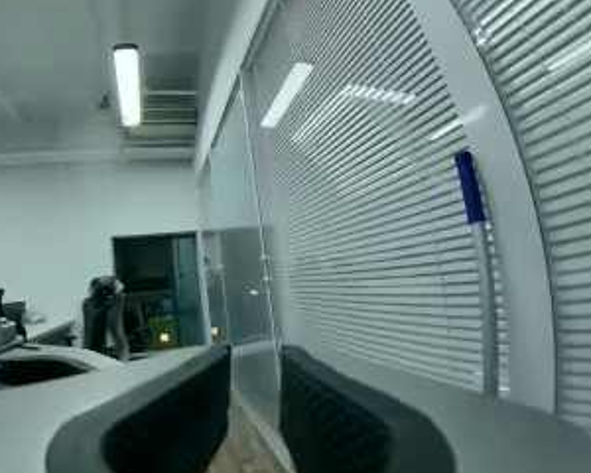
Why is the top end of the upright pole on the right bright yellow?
The top end of that pole is blue, not yellow.
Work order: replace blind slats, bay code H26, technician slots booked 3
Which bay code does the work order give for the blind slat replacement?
The work order gives bay code H26.
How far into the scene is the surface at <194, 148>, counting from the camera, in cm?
About 409 centimeters
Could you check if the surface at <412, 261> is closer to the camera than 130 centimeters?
Yes
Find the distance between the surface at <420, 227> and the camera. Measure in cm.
About 71 centimeters
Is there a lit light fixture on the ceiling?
Yes, a long light on the ceiling is lit.
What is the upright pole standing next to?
A glass partition with blinds
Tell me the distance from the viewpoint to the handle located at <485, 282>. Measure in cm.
About 56 centimeters
